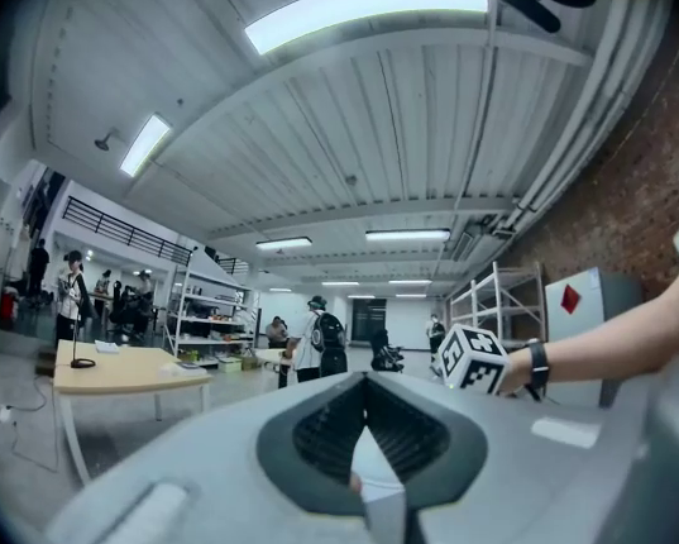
Q1. Please report the distance between the lens and point (479, 132). [m] Number only.
A1. 1.19

Q2. Find the depth of point (224, 396). [m] Number only.
A2. 2.15

Q3. How far off is point (441, 254) from whoever took this picture in m? Number only.
A3. 3.71

Q4. Next, the distance between point (259, 263) and point (441, 254). [m] Number only.
A4. 4.28

Q5. nearer the camera? point (194, 218) or point (259, 263)
A5. point (194, 218)

